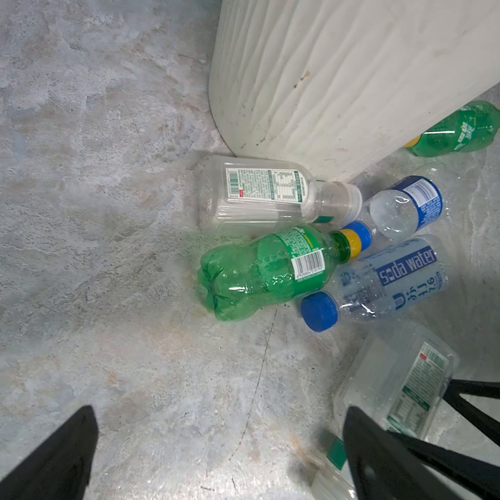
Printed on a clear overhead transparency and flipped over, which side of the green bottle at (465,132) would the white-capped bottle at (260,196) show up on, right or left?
right
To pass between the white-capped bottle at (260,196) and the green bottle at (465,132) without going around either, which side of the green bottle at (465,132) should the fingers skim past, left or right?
left
